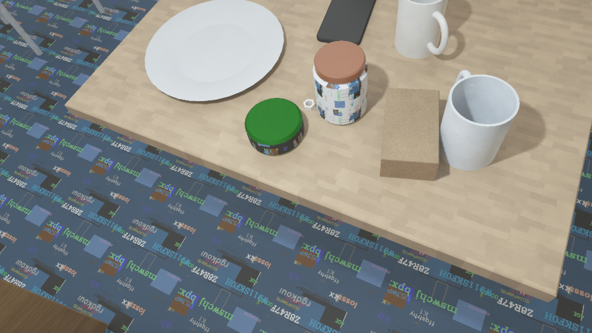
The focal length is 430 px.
From where the picture was taken, pixel 460,160 is about 570 mm away.
The box at pixel 411,134 lies at roughly 569 mm from the camera.
Judging by eye, pixel 463,211 is 554 mm from the camera.
